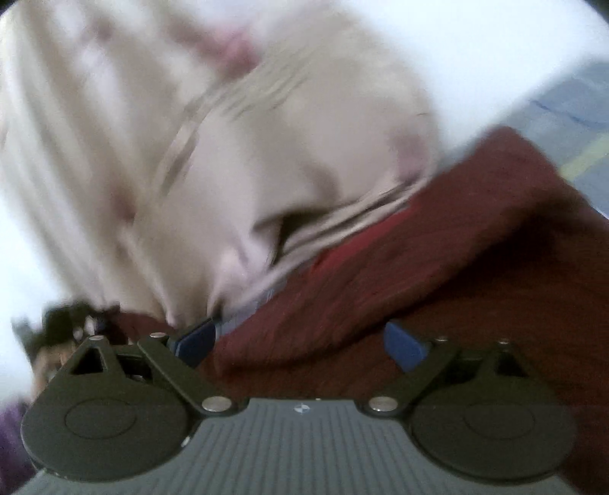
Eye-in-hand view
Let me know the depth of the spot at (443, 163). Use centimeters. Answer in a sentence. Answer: It's 35.1 cm away.
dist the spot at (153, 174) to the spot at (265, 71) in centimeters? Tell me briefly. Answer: Just about 33.7 cm.
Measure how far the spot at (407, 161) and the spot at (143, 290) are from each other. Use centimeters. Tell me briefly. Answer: ~72.1 cm
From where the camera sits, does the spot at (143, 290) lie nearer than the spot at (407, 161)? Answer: No
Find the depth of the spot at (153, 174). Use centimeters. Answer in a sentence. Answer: I'd say 54.7 cm.
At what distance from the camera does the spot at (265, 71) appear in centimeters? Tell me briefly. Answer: 37.6 cm from the camera.
